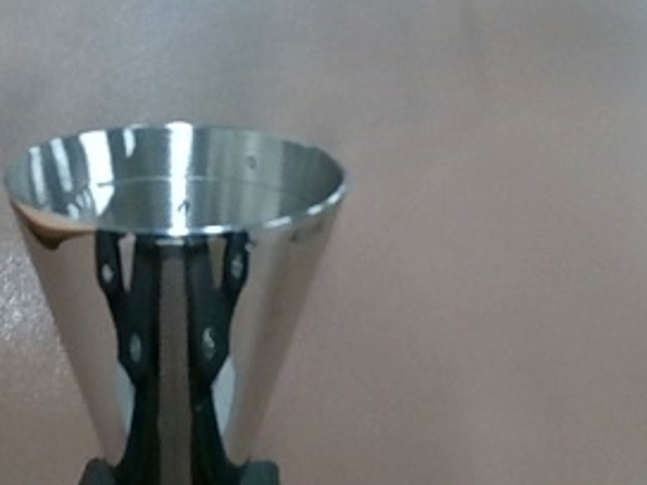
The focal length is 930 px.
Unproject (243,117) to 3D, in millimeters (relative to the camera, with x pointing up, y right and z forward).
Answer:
(56, -36, 408)

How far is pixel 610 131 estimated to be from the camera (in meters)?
0.537

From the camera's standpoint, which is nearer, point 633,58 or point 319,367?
point 319,367

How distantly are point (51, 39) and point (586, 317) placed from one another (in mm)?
259

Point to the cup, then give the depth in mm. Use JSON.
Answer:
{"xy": [174, 265], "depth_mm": 111}

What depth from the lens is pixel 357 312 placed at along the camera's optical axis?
33.2 cm

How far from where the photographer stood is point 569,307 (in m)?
0.383

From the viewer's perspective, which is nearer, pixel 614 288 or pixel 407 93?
pixel 614 288

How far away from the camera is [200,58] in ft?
1.441

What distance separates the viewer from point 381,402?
302mm

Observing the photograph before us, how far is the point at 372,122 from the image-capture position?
0.449 metres

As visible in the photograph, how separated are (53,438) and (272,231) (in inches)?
6.09

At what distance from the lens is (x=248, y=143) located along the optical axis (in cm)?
15.1

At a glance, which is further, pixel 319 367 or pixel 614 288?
pixel 614 288

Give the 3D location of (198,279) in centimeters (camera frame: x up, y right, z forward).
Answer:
(-0.4, -1.5, 11.3)

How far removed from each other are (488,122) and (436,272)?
0.151 meters

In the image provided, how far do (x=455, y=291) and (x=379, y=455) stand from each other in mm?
98

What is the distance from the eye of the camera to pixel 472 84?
52.7 centimetres
